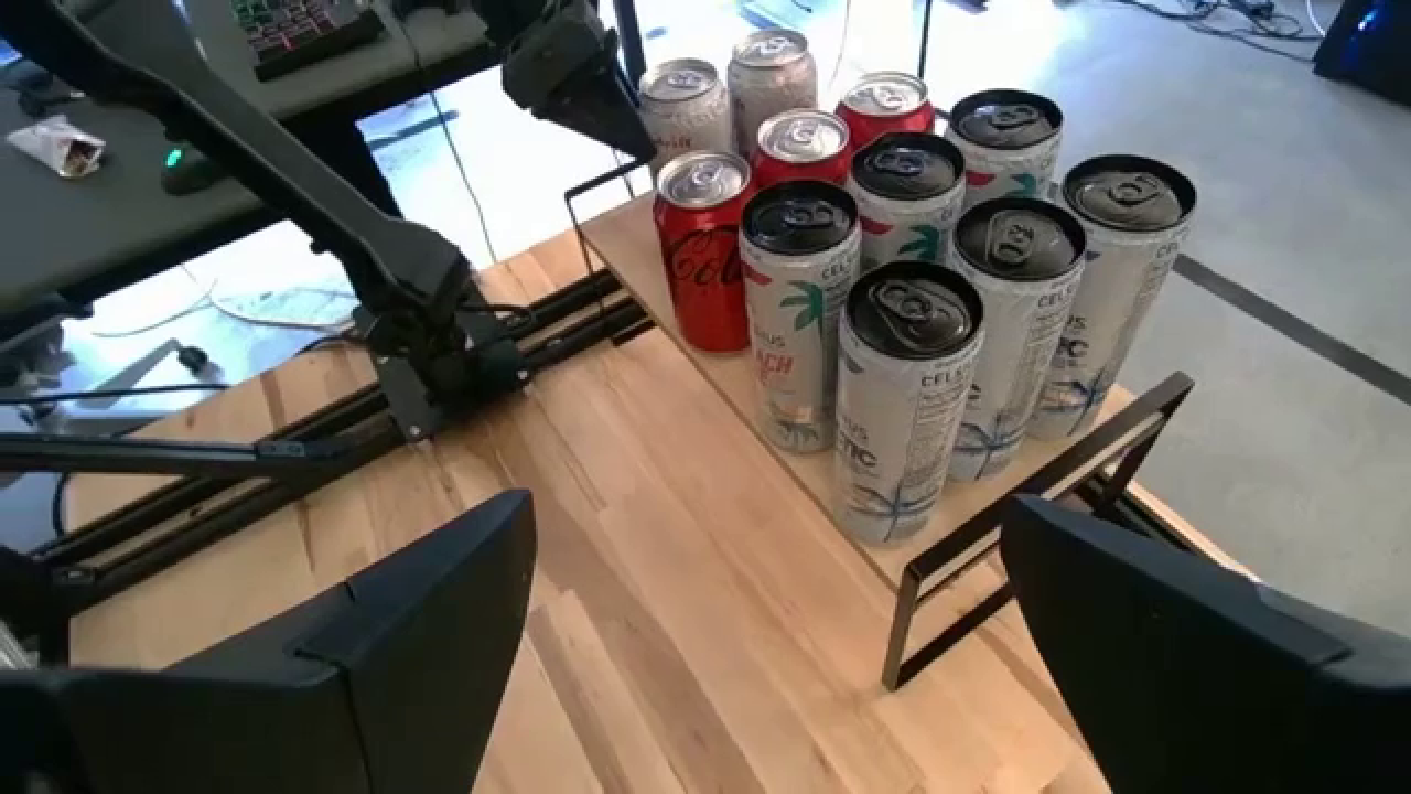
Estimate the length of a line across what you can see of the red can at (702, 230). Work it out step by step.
Actual span: about 12.6 cm
Opposite edges: (701, 349), (703, 153)
Span in pixels = sqrt((703 - 701)^2 + (349 - 153)^2) = 196 px
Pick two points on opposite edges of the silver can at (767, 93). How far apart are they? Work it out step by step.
Actual span: about 6.1 cm
Opposite edges: (732, 98), (817, 88)
Span in pixels = sqrt((817 - 732)^2 + (98 - 88)^2) = 86 px
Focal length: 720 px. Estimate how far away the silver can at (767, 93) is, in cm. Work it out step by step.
Depth = focal length * actual span / span in pixels = 720 * 6.1 / 86 = 51.1 cm
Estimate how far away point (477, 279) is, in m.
0.80
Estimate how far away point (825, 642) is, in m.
0.51
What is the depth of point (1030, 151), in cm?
34.7
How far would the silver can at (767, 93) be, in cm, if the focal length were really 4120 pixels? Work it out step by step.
Depth = focal length * actual span / span in pixels = 4120 * 6.1 / 86 = 292.2 cm
